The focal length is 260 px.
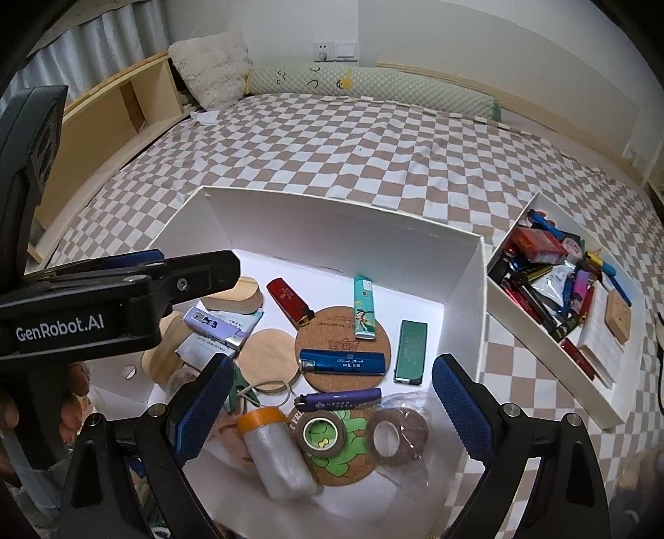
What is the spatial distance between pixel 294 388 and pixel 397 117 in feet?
2.06

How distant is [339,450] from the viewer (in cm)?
18.0

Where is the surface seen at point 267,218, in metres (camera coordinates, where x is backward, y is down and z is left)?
(-0.262, -0.072, 0.072)

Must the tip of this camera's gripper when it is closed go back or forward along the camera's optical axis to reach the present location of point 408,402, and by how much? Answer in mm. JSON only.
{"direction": "forward", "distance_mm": 37}

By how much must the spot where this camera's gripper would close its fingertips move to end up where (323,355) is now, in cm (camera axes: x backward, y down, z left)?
(-9.0, 2.5, 1.1)

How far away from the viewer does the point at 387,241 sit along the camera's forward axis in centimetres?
22.9

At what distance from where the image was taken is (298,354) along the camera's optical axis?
230mm

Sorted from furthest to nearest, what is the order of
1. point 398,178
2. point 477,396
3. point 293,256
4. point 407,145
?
point 407,145, point 398,178, point 293,256, point 477,396

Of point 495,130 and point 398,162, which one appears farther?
point 495,130

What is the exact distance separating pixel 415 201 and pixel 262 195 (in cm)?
22.8

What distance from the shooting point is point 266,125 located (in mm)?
546

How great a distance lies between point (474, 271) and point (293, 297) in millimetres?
176

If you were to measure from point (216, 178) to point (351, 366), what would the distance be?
1.390 ft

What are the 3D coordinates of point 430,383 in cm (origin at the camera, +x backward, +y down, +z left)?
(-22.1, 9.3, -9.2)

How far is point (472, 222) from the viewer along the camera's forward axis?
0.33 meters

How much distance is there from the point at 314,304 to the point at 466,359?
0.17 metres

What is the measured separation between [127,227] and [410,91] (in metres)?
0.79

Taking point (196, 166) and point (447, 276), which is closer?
point (447, 276)

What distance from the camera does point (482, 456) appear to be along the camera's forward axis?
0.06 m

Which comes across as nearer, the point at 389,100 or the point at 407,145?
the point at 407,145

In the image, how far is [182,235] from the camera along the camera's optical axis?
0.798 ft

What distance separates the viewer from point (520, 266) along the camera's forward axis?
0.27m

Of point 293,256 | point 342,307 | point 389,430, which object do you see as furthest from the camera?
point 293,256

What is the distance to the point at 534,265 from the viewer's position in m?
0.26

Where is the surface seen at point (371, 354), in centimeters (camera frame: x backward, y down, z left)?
(-22.6, 6.2, -3.3)

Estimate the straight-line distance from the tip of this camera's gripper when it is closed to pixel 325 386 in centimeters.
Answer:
9.9

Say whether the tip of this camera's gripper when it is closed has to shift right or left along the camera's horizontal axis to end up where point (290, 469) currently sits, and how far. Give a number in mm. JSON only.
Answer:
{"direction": "left", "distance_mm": 34}
